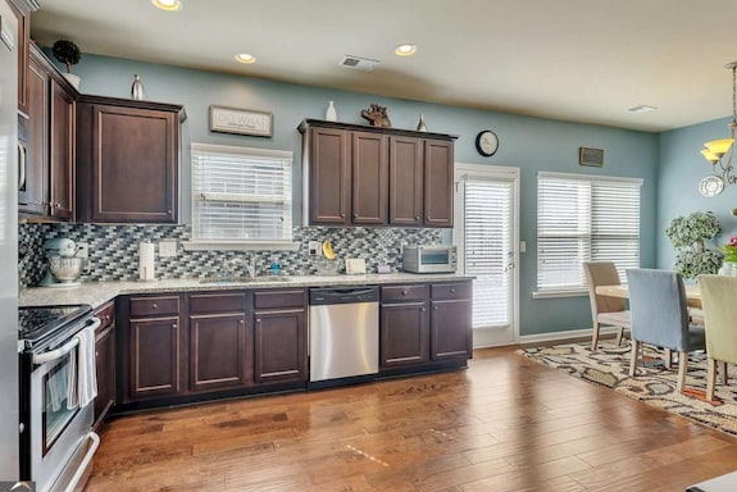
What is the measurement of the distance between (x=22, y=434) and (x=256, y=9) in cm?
263

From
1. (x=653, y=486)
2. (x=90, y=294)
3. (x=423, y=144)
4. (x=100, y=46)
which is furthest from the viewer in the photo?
(x=423, y=144)

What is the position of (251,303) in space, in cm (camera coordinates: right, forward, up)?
(-93, 335, -46)

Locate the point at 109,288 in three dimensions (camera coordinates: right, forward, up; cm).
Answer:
(-187, 300, -31)

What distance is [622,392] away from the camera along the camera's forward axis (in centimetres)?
357

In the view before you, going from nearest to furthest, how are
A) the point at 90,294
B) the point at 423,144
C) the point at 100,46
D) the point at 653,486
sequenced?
the point at 653,486, the point at 90,294, the point at 100,46, the point at 423,144

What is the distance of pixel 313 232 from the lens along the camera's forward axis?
414 centimetres

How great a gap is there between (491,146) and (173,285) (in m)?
3.74

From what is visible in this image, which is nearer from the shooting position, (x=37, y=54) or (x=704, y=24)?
(x=37, y=54)

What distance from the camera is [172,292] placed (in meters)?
3.13

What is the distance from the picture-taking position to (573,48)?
3333 mm

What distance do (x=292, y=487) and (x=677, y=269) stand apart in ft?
17.6

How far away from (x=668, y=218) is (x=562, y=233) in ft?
5.74

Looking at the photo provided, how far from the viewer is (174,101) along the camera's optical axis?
3.65 m

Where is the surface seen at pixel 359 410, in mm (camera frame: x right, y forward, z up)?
(-69, 3186, -1242)

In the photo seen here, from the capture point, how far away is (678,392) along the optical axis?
138 inches

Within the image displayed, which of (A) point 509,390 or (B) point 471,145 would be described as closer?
(A) point 509,390

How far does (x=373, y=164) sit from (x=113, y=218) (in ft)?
7.40

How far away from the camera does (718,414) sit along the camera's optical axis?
3.11 meters

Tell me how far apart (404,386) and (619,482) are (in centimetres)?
177

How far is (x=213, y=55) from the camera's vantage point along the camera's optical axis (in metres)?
3.44

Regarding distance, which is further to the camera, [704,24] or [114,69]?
[114,69]

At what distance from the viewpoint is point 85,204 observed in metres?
3.13
